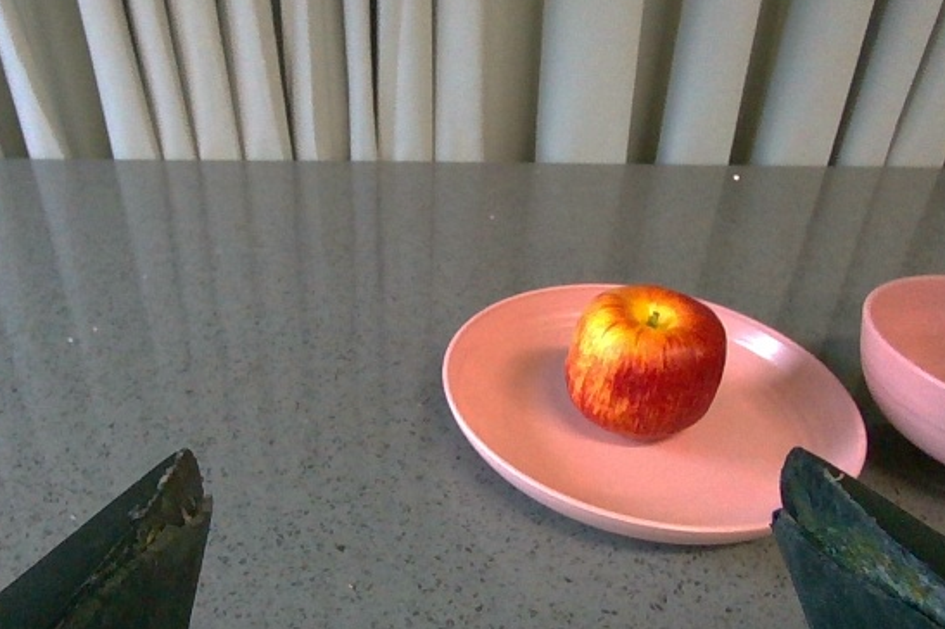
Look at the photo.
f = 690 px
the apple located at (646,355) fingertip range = 8.3 inches
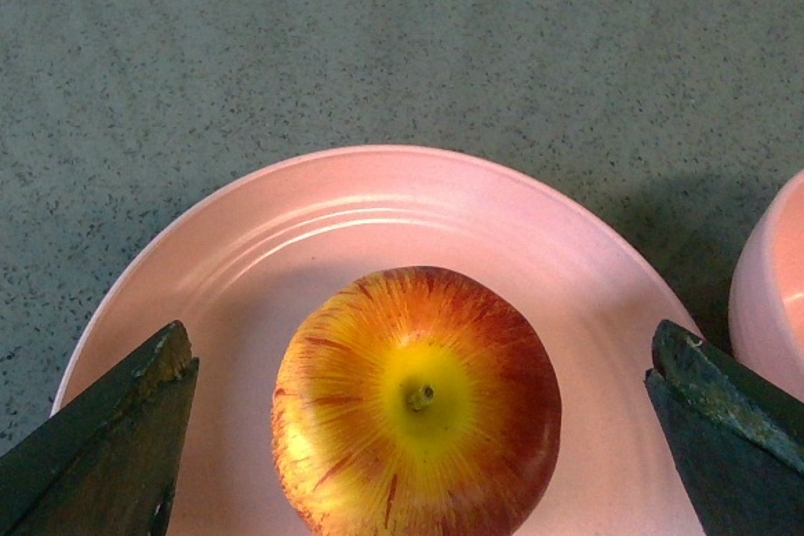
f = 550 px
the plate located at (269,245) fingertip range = 4.2 inches
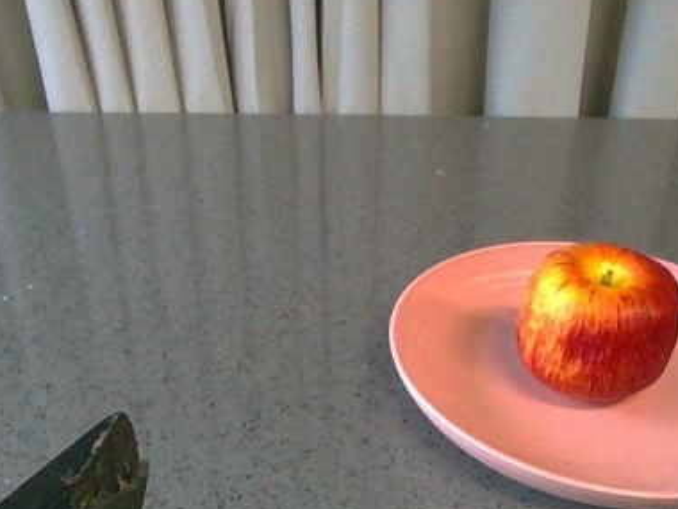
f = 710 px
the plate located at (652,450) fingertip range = 9.3 inches
